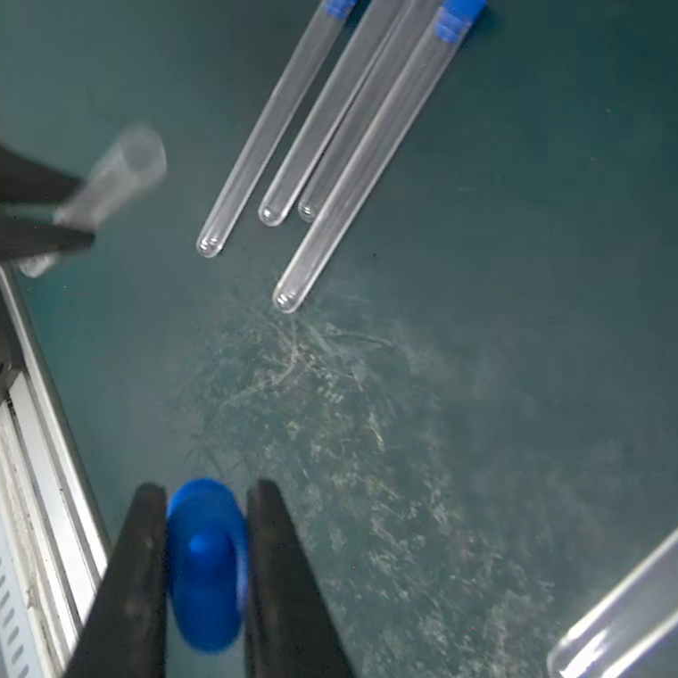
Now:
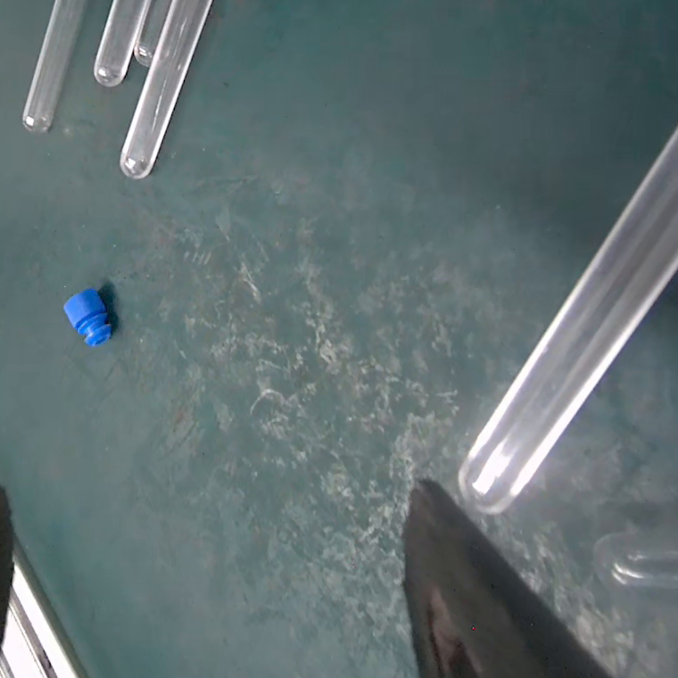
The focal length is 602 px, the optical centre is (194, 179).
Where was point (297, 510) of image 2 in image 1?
[394, 639]
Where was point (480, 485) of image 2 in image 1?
[567, 674]
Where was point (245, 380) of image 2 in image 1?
[360, 514]
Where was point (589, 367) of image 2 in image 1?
[675, 601]
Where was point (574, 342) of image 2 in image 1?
[666, 581]
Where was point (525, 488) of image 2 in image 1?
out of view
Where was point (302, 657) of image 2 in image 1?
out of view
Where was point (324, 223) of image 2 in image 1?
[451, 404]
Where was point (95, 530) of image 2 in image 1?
hidden
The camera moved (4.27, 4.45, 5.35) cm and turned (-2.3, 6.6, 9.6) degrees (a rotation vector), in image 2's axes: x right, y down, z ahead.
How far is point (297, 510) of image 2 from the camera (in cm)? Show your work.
Same point in image 1: (394, 639)
Lens distortion: small, but non-square pixels can throw off triangulation
Estimated depth ≈ 20.1 cm
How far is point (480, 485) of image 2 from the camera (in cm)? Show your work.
Same point in image 1: (567, 674)
Lens distortion: small, but non-square pixels can throw off triangulation
Estimated depth ≈ 16.7 cm
